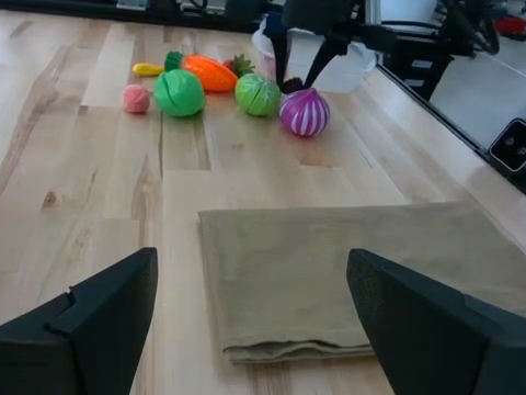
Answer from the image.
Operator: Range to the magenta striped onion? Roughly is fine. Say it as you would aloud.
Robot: thirty-six centimetres
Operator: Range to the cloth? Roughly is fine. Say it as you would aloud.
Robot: twenty-five centimetres
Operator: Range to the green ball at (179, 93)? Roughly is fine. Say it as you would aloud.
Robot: thirty-five centimetres
